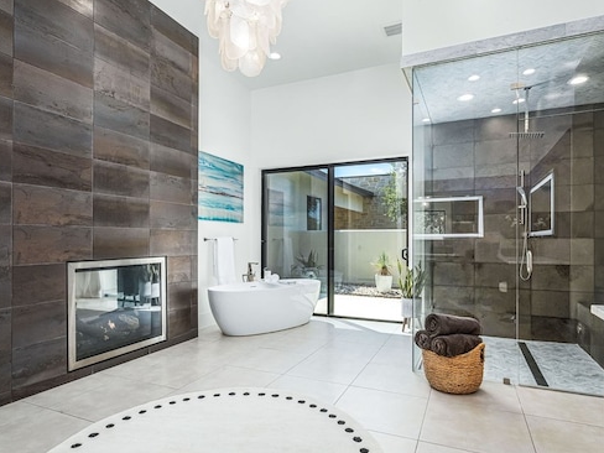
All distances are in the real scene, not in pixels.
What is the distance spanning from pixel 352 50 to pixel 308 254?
263cm

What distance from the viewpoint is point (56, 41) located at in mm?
2829

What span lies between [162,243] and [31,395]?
5.05 ft

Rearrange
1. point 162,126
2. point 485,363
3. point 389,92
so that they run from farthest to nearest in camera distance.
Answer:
point 389,92
point 162,126
point 485,363

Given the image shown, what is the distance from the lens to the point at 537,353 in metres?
3.07

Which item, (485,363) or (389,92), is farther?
(389,92)

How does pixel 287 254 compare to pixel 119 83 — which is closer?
pixel 119 83

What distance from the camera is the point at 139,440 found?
48.2 inches

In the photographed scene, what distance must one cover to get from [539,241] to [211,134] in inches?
150

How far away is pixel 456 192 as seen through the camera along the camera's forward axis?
3645 millimetres

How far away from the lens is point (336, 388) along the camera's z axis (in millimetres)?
2573

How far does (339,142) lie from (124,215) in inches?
108

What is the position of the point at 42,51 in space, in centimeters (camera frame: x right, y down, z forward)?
(-181, -123, 273)

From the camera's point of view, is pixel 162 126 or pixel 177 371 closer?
pixel 177 371

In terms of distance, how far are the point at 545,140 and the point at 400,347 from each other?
7.94 ft

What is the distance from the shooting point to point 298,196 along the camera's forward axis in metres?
5.21

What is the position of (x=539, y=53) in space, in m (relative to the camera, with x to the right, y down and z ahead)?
(1.81, -1.31, 2.68)

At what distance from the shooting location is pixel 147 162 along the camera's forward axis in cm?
354

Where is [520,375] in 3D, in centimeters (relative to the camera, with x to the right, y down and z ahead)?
(168, 114, 268)

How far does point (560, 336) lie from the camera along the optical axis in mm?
3272

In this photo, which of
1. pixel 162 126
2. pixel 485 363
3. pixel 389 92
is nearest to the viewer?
pixel 485 363

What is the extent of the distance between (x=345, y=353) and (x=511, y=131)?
264cm

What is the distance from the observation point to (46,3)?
2.77 m
